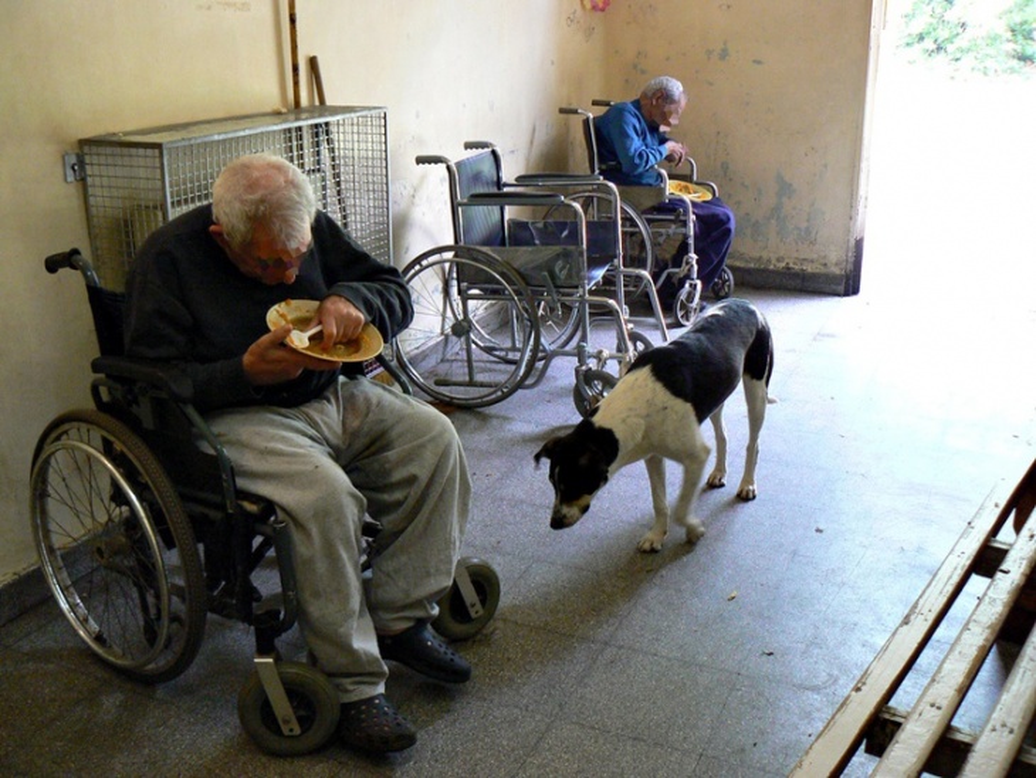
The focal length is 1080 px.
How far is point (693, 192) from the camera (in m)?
4.812
